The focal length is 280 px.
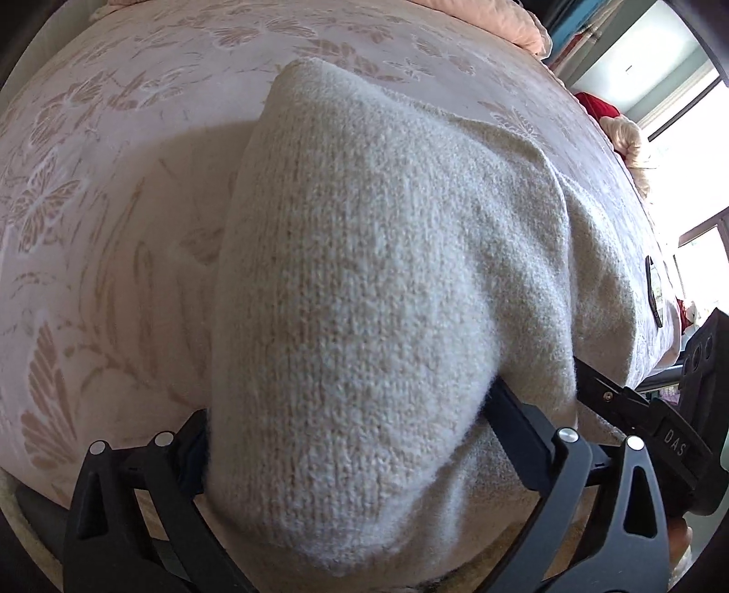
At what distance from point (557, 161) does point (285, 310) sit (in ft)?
1.379

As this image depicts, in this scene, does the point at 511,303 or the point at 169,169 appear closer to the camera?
the point at 511,303

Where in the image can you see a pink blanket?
[114,183]

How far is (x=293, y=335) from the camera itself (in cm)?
6.6

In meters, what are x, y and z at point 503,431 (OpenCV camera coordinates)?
(0.053, 0.051, 0.087)

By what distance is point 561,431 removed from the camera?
64 mm

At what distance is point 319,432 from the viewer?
6.1 cm

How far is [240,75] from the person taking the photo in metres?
0.176

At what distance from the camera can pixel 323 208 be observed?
0.075 metres

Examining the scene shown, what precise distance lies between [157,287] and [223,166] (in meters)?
0.083

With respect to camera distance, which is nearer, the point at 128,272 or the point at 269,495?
the point at 269,495

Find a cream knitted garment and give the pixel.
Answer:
(364, 283)

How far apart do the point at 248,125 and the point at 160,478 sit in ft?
0.663

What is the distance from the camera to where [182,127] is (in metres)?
0.143

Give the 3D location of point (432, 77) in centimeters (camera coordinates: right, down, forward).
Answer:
(8.4, -26.8, 26.1)

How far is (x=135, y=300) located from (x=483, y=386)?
0.161 meters

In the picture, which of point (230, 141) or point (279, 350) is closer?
point (279, 350)

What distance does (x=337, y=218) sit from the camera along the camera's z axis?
75 millimetres

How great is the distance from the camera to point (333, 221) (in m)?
0.074
